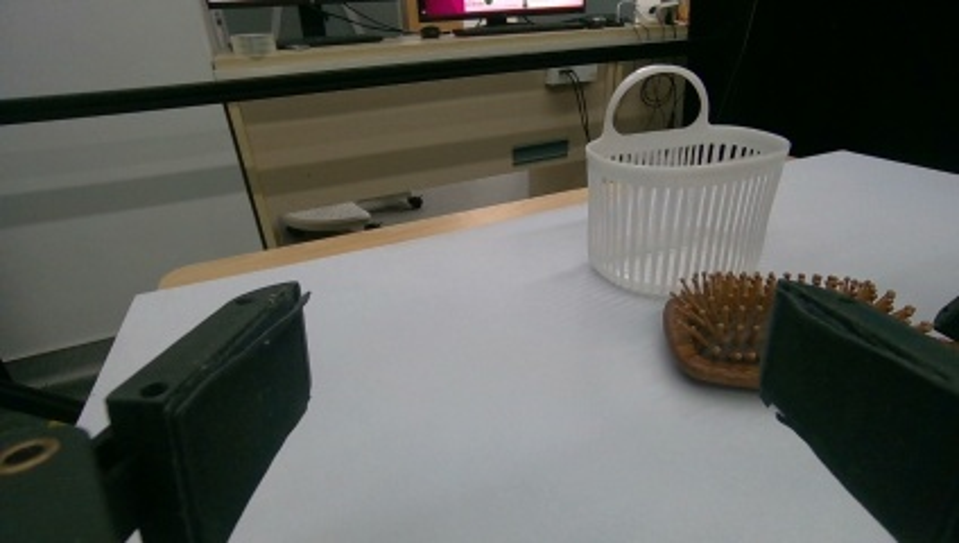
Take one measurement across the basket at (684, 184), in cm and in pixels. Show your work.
Actual size ~ 12.2 cm
Edge pixels: (589, 161), (771, 210)
Size in the image = sqrt((771 - 589)**2 + (210 - 161)**2) = 188 px
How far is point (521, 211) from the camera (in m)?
0.551
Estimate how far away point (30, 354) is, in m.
1.280
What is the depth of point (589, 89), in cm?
157.8
